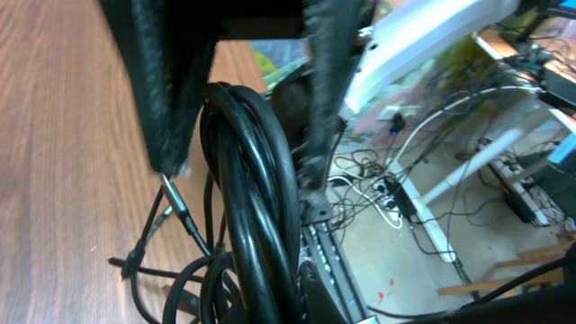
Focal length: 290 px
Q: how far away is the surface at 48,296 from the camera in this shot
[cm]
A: Approximately 28.2 centimetres.
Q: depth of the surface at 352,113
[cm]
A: Close to 31.2 centimetres.
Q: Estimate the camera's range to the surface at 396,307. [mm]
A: Close to 1299 millimetres.
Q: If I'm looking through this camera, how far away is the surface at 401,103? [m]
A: About 1.489 metres from the camera.
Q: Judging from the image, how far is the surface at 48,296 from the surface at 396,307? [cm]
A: About 134.6 centimetres, straight-line.
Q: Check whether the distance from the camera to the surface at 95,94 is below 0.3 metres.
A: no
